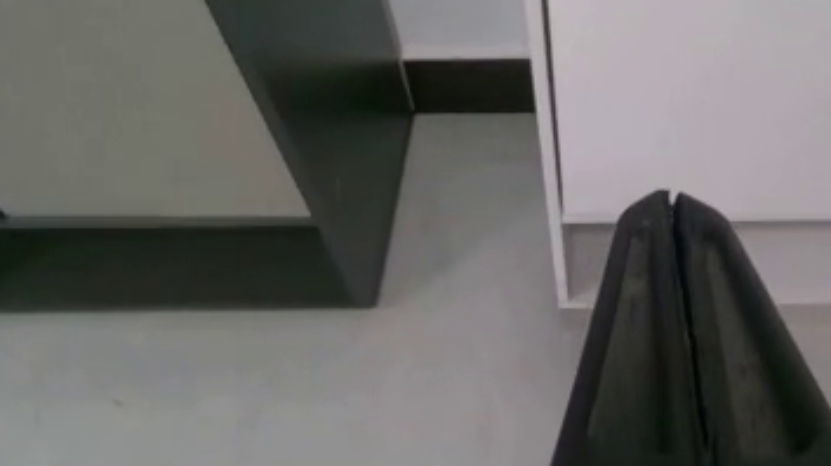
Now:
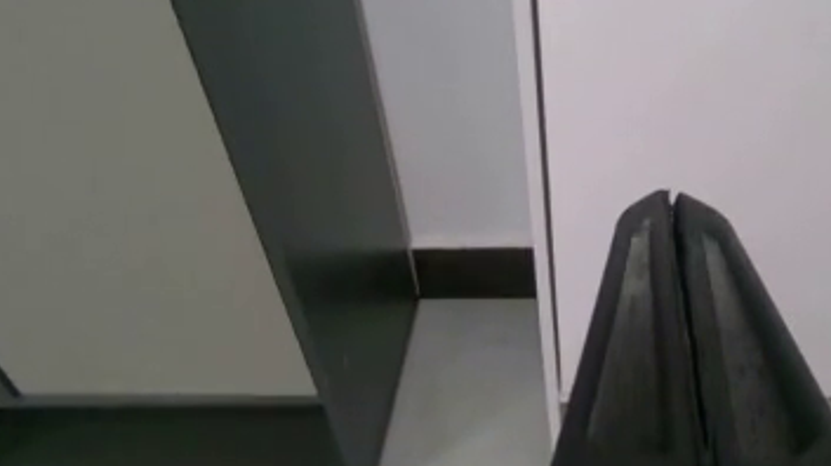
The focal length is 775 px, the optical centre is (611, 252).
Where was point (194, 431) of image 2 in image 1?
[193, 251]
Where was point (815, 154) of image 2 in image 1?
out of view
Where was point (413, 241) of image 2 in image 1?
[403, 52]
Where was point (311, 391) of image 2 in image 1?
[305, 213]
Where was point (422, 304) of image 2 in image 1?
[418, 119]
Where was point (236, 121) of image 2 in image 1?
out of view
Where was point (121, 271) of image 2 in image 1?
[86, 88]
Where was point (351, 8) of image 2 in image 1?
out of view
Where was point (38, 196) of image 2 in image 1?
out of view
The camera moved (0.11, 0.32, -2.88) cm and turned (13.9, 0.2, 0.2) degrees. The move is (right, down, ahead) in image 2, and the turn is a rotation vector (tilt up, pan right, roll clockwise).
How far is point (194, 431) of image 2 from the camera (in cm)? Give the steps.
Match in image 1: (193, 251)
Lens distortion: small
Corrected for the turn = (193, 251) rotated by (-13.9, -0.2, -0.2) degrees = (177, 444)
Disparity in x = 177 − 194 = -17 px
Pixels from centre = 177 − 611 = -434 px
Depth = (focal length × move right − pixels from centre × move ahead) ÷ disparity = (775 × 0.11 − (-434) × (-2.88)) ÷ (-17) = (85.25 − 1249.92) ÷ (-17) = -1164.67 ÷ (-17) = 68.5 cm
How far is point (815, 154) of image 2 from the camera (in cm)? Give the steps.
Match in image 1: out of view, so can't triangulate
Depth ≈ 44.5 cm
